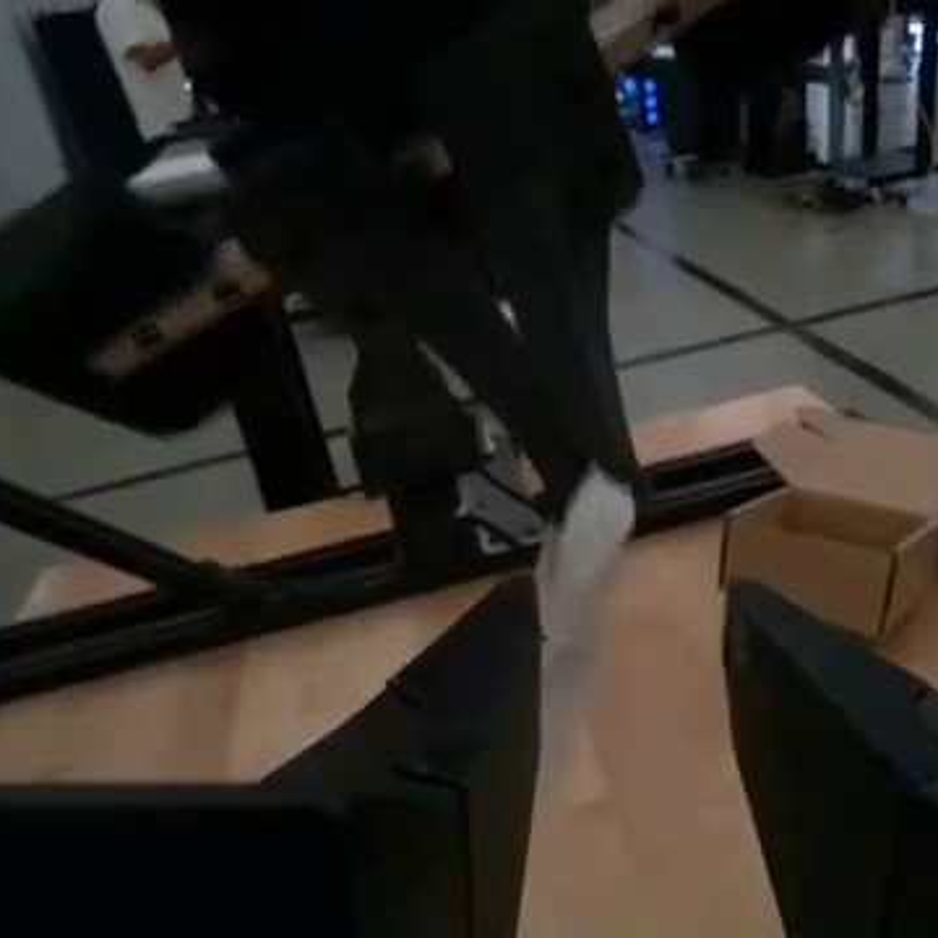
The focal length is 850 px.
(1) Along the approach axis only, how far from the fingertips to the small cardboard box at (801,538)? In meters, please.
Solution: 0.354 meters
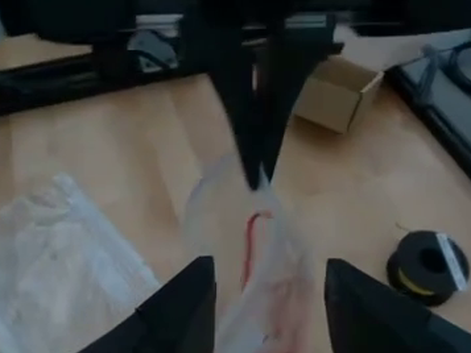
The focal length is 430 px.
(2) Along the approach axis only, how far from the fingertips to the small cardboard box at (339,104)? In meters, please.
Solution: 0.398 meters
